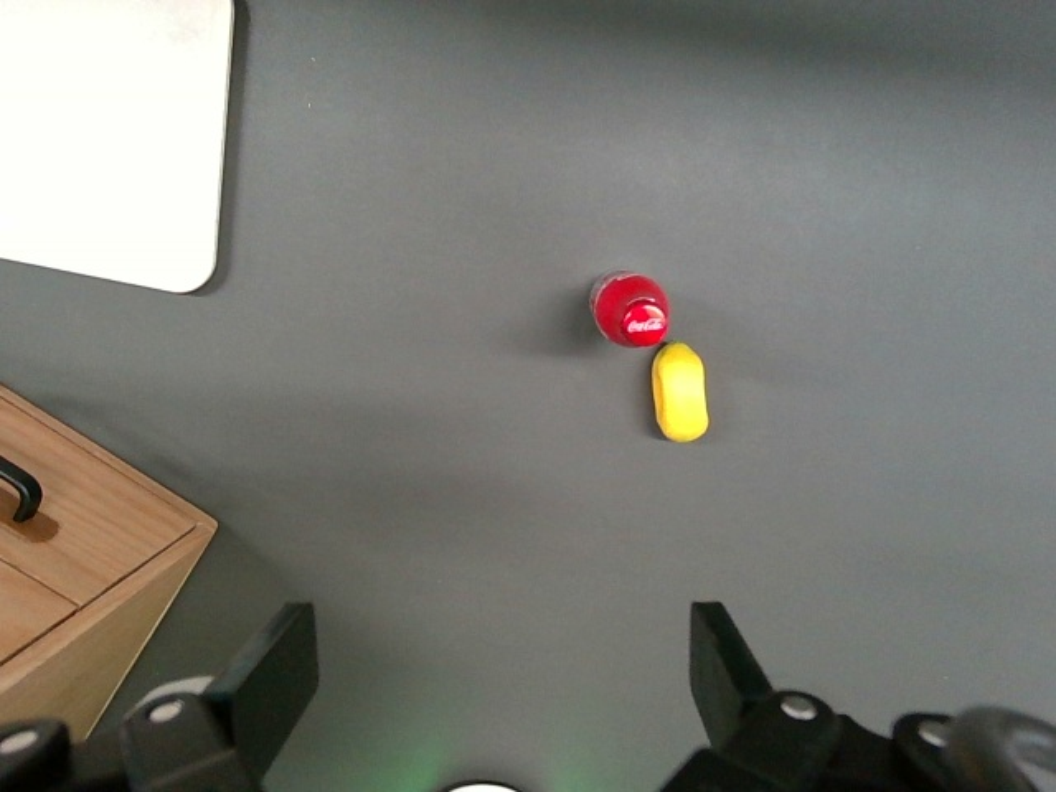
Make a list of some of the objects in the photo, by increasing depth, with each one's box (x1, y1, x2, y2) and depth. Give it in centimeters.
red Coca-Cola bottle: [589, 271, 670, 346]; 38.8 cm
wooden drawer cabinet: [0, 388, 216, 739]; 46.3 cm
yellow oval object: [652, 342, 710, 442]; 51.8 cm
white rectangular board: [0, 0, 234, 292]; 52.3 cm

